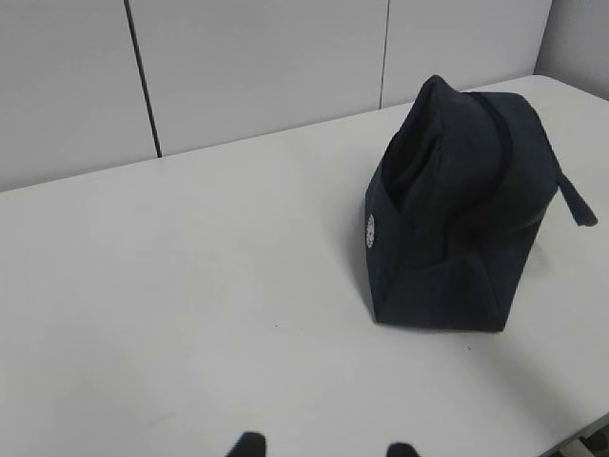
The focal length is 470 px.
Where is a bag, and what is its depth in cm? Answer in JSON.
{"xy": [468, 176], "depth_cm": 38.4}
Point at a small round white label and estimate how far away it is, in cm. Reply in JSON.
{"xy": [371, 219], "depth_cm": 46.0}
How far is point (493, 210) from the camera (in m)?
0.40
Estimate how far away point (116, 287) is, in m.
0.48
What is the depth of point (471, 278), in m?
0.42
